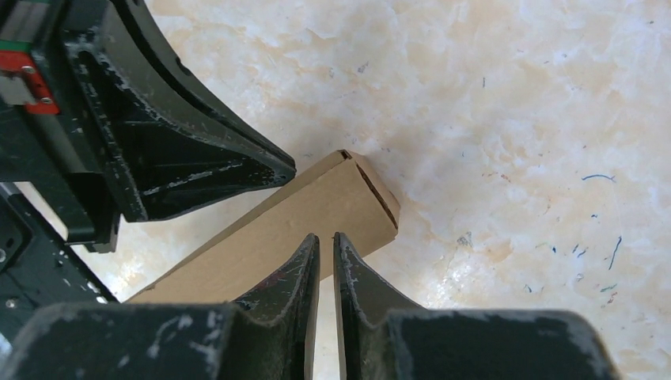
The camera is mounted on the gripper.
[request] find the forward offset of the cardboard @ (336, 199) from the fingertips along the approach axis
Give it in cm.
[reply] Roughly 2.8 cm.
